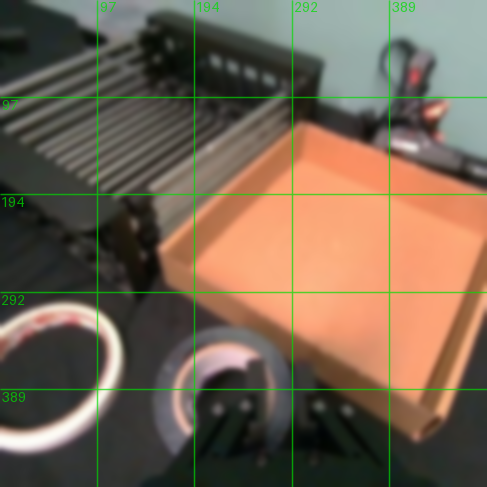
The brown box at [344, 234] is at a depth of 33.9 cm.
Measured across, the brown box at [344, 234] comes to 20.3 cm.
